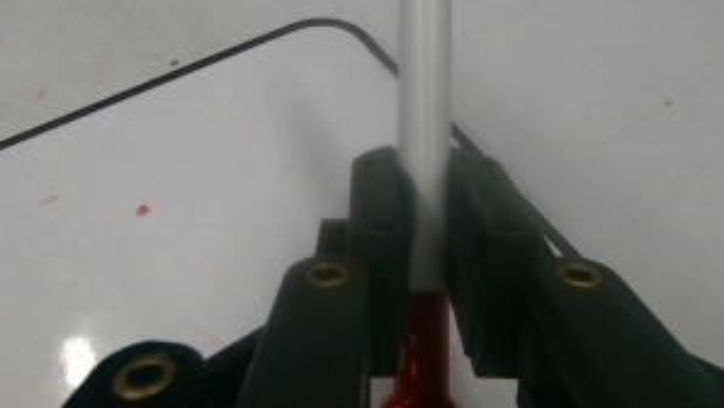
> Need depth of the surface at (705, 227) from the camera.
13.5 cm.
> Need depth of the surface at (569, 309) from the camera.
6.4 cm.
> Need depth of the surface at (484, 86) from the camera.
16.8 cm.
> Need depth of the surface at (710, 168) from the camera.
14.5 cm.
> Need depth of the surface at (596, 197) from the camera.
14.2 cm.
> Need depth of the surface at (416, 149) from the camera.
9.6 cm.
